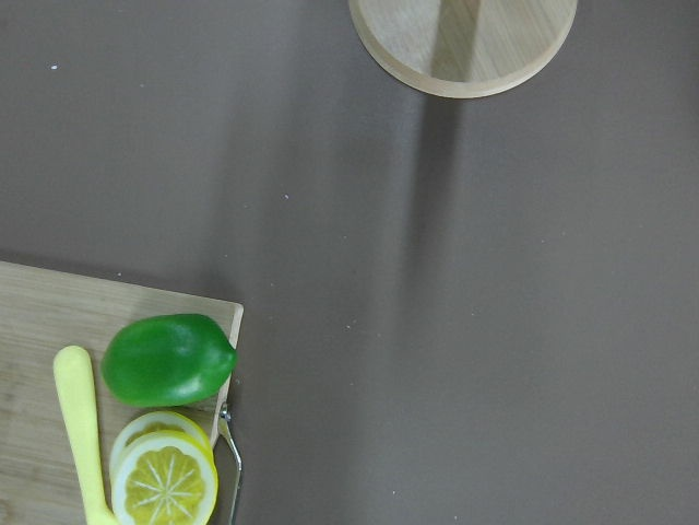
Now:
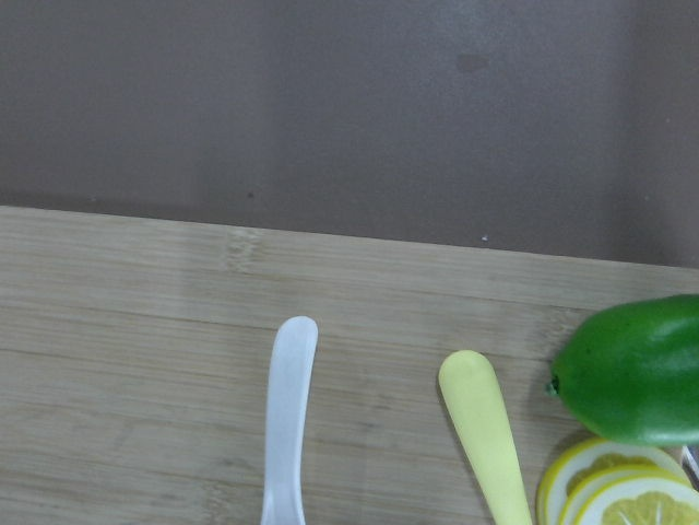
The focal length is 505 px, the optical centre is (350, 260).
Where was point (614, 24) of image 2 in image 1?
[216, 141]
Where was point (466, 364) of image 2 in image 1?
[68, 355]
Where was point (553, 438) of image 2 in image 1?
[129, 411]
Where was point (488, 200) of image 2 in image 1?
[125, 248]
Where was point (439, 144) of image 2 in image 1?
[97, 209]
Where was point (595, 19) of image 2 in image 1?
[205, 136]
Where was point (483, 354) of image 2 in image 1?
[86, 350]
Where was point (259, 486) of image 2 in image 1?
out of view
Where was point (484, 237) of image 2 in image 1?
[119, 273]
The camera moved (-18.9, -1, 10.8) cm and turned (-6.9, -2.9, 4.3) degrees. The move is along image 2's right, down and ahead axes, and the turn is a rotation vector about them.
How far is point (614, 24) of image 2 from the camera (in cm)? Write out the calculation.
Same point in image 1: (216, 141)
Lens distortion: small
Corrected for the turn = (216, 141) rotated by (6.9, 2.9, -4.3) degrees = (228, 86)
Shift in x = 228 − 614 = -386 px
Pixels from centre = 228 − 350 = -122 px
Depth = (focal length × move right − pixels from centre × move ahead) ÷ shift = (505 × (-18.9) − (-122) × 10.8) ÷ (-386) = (-9544.5 − (-1317.6)) ÷ (-386) = -8226.9 ÷ (-386) = 21.3 cm
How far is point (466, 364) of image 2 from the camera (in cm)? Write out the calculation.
Same point in image 1: (68, 355)
Lens distortion: small
Corrected for the turn = (68, 355) rotated by (6.9, 2.9, -4.3) degrees = (110, 310)
Shift in x = 110 − 466 = -356 px
Pixels from centre = 110 − 350 = -240 px
Depth = (focal length × move right − pixels from centre × move ahead) ÷ shift = (505 × (-18.9) − (-240) × 10.8) ÷ (-356) = (-9544.5 − (-2592)) ÷ (-356) = -6952.5 ÷ (-356) = 19.5 cm
